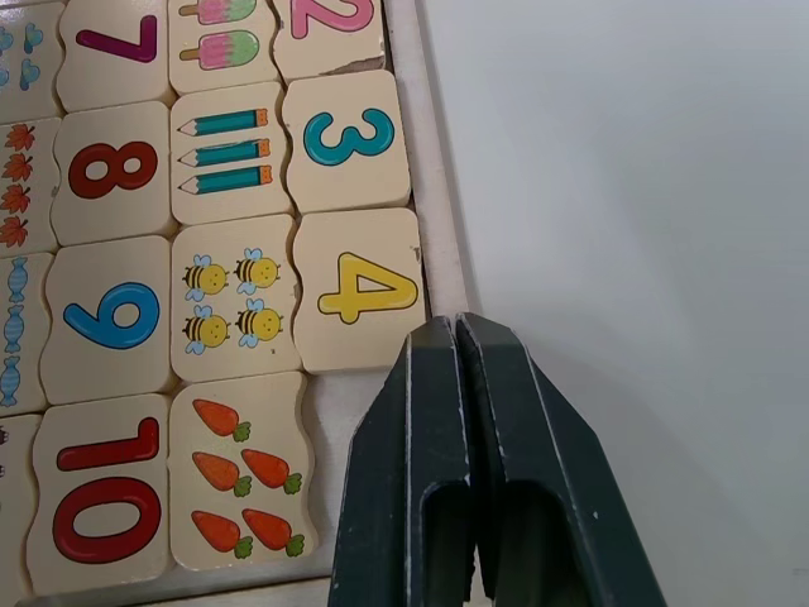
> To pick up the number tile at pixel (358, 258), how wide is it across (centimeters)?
Approximately 2.6 centimeters.
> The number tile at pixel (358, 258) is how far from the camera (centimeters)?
Approximately 11.1 centimeters.
